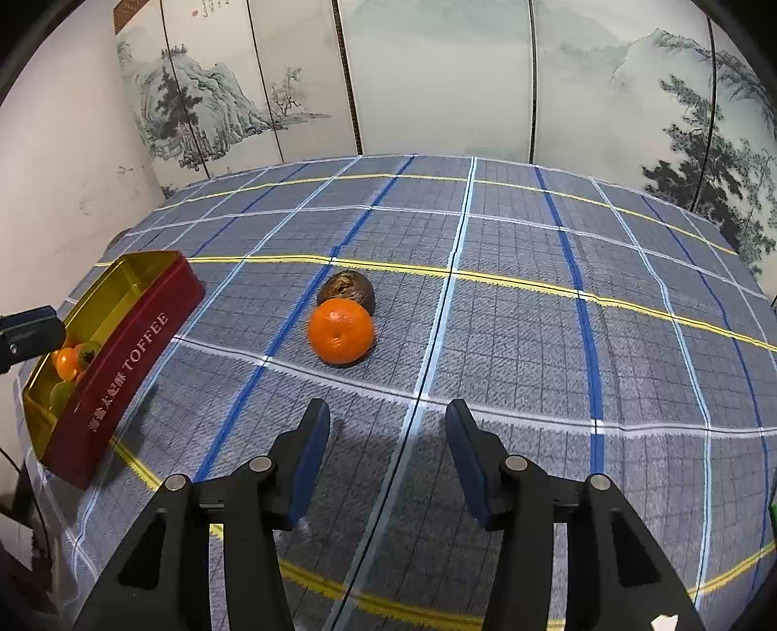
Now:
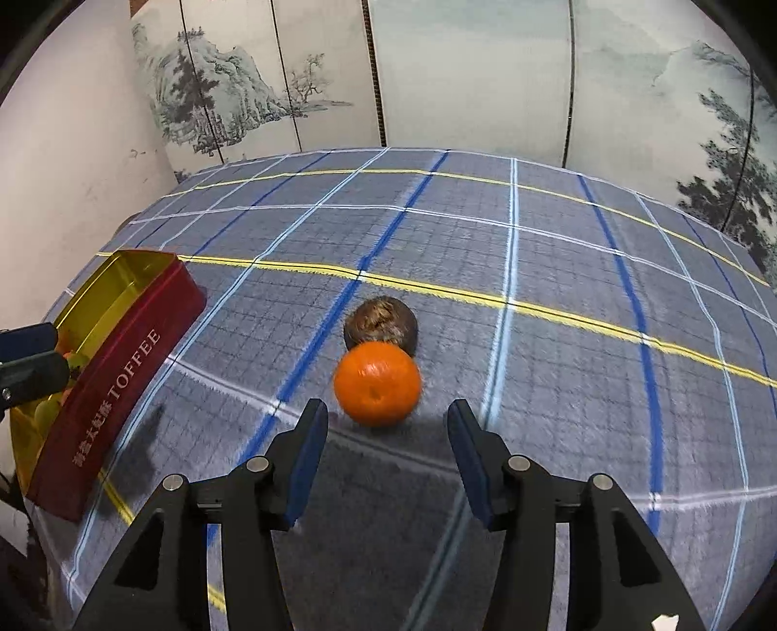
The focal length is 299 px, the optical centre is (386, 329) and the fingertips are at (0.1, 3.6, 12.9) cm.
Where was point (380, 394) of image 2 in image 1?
[340, 333]
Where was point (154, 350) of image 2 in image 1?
[163, 330]
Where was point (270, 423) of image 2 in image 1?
[260, 371]
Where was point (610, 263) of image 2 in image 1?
[554, 238]
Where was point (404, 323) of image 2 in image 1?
[362, 288]
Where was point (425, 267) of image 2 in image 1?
[384, 250]
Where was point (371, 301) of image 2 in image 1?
[337, 274]
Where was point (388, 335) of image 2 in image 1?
[349, 296]
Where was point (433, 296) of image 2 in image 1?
[389, 271]
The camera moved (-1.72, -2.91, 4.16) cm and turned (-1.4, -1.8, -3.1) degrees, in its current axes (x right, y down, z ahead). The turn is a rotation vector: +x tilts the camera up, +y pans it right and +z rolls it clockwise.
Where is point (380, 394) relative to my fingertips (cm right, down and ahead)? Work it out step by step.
In image 1: (340, 333)
Lens distortion: small
Without the rotation = (340, 333) rotated by (1.4, 1.8, 3.1) degrees = (350, 323)
Parallax in y = 323 - 394 = -71 px
Pixels from centre = 323 - 329 = -6 px
Depth = (focal length · move down - pixels from centre · move ahead) / parallax = (299 · (-2.91) - (-6) · 4.16) / (-71) = (-870.09 - (-24.96)) / (-71) = -845.13 / (-71) = 11.9 cm
Right of the camera = (x - centre x) · depth / focal length = (380 - 386) · 11.9 / 299 = -0.2 cm
Down from the camera = (y - centre y) · depth / focal length = (394 - 329) · 11.9 / 299 = 2.6 cm
From the fingertips = (right, down, depth) - fingertips = (-0.2, 2.6, 11.9) - (0.1, 3.6, 12.9) = (-0.3, -1.0, -1.0) cm
Is that point where the fingertips would close? maybe
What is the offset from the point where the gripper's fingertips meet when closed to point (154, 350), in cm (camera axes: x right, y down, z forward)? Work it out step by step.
In image 1: (163, 330)
Lens distortion: too large to triangulate
Estimated depth ≈ 16.9 cm
Right of the camera ≈ -16.9 cm
Down from the camera ≈ 1.5 cm
From the fingertips = (right, down, depth) - fingertips = (-16.9, 1.5, 16.9) - (0.1, 3.6, 12.9) = (-17.0, -2.1, 4.0) cm
Is that point where the fingertips would close? no
